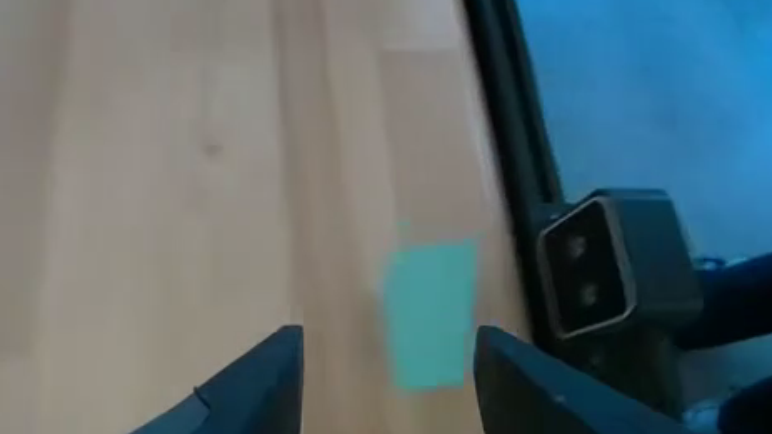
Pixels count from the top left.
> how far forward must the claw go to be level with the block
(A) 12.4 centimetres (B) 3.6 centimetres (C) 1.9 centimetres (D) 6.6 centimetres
A
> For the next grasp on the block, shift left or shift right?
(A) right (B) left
A
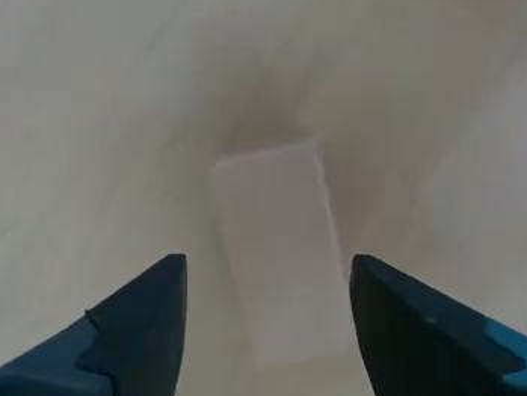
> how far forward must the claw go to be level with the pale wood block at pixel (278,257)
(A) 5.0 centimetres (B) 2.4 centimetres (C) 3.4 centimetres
C
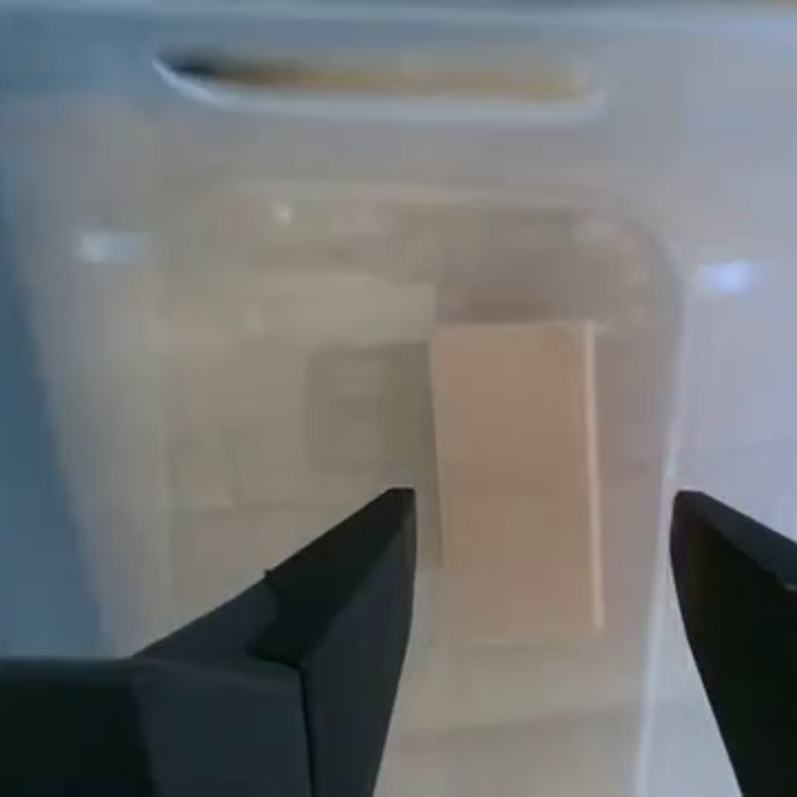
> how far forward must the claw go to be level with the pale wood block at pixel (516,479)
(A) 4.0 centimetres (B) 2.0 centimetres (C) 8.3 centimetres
A
